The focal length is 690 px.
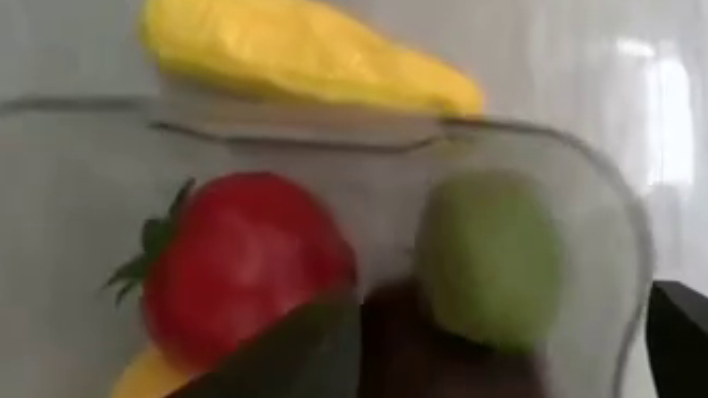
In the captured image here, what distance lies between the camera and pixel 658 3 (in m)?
0.242

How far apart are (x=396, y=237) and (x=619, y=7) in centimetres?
11.9

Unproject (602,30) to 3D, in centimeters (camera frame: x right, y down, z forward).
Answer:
(9.2, -6.2, 24.5)

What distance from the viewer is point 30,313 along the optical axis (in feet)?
0.949

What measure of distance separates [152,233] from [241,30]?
0.090 meters

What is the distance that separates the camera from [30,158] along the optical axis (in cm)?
29.1

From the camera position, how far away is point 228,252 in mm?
206

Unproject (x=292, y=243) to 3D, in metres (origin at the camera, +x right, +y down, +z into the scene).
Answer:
(-0.017, 0.013, 0.208)

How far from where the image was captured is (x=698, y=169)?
23.7 centimetres

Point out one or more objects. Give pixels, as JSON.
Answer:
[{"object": "green calyx", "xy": [152, 243]}]

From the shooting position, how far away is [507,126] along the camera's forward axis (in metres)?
0.250

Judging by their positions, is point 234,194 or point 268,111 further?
point 268,111

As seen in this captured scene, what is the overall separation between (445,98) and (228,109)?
8.9 cm

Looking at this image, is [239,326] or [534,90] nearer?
[239,326]

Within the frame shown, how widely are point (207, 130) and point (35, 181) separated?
7.4 cm

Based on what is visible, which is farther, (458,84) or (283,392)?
(458,84)

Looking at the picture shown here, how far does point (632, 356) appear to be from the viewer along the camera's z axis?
0.240m

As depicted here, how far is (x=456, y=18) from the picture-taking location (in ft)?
0.843
